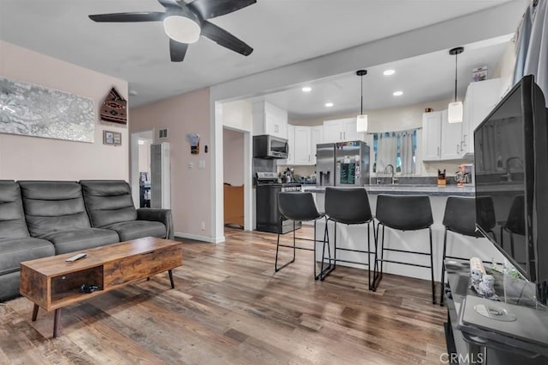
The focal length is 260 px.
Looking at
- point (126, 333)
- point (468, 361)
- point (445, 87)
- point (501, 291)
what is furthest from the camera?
point (445, 87)

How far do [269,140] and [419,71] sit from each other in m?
2.74

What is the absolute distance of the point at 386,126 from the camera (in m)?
5.48

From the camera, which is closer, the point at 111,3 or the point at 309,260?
the point at 111,3

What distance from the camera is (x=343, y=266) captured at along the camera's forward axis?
3.04 metres

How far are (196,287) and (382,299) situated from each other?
1.68 meters

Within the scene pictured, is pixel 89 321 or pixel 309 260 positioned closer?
pixel 89 321

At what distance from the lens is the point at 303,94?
4.60m

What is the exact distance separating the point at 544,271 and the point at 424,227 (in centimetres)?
164

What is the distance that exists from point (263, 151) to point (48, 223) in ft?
11.2

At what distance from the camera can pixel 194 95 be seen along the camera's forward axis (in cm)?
451

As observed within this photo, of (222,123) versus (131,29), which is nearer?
(131,29)

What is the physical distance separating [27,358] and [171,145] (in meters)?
3.81

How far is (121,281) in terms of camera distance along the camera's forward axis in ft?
6.66

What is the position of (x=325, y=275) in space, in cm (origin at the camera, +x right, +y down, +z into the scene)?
(54, 98, 272)

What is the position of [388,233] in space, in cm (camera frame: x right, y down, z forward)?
(122, 55, 276)

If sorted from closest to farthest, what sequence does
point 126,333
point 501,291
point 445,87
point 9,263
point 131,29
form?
point 501,291 < point 126,333 < point 9,263 < point 131,29 < point 445,87

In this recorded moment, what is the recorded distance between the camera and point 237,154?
563cm

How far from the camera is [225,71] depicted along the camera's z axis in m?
3.63

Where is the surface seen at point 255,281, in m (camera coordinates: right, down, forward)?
(-0.18, 1.00, 2.61)

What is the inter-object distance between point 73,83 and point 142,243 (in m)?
2.52

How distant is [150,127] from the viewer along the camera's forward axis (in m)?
5.23

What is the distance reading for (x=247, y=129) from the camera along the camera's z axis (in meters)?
5.20
